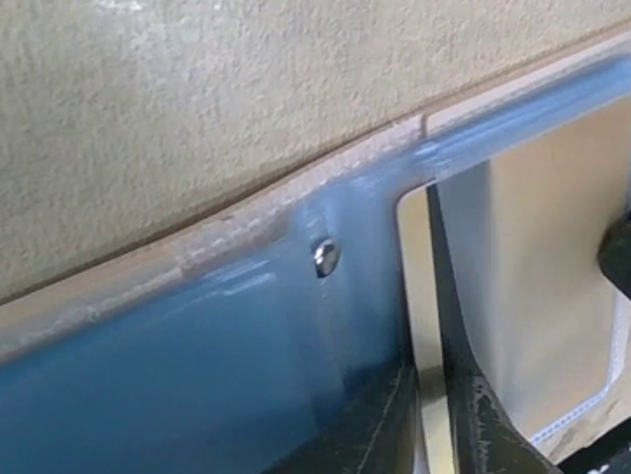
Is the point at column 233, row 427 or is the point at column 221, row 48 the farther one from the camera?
The point at column 233, row 427.

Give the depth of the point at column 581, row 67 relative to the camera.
About 13.2 centimeters.

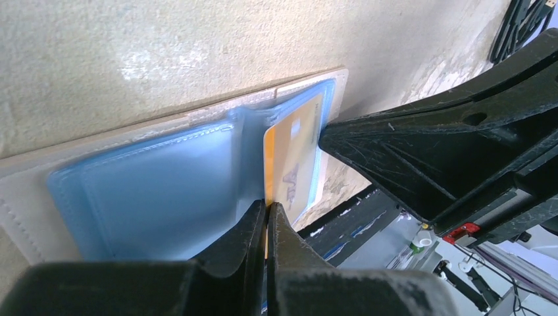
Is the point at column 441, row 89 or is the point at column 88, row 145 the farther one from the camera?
The point at column 441, row 89.

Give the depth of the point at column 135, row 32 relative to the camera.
About 8.1 centimeters.

